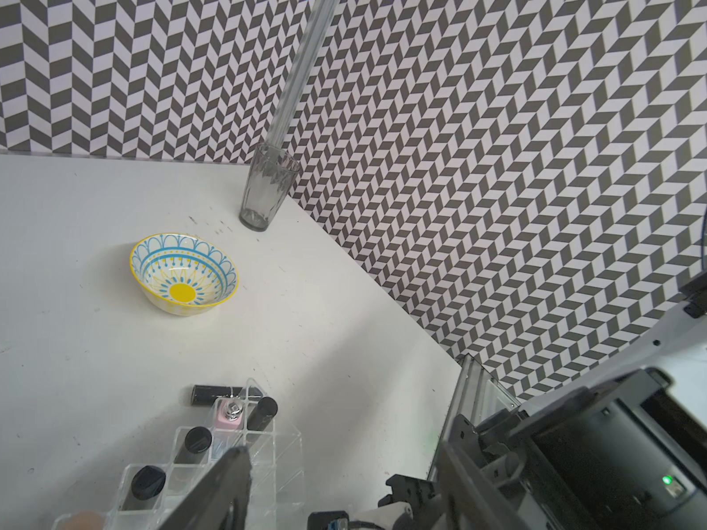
(1) To slide the patterned yellow-centred bowl located at (186,274) away from the centre of the photo, which side of it should I push, right or left?
Solution: Right
(2) If the image were mistakenly rotated 180 degrees, which side of centre would the patterned yellow-centred bowl located at (186,274) land on, right or left?
Solution: Right
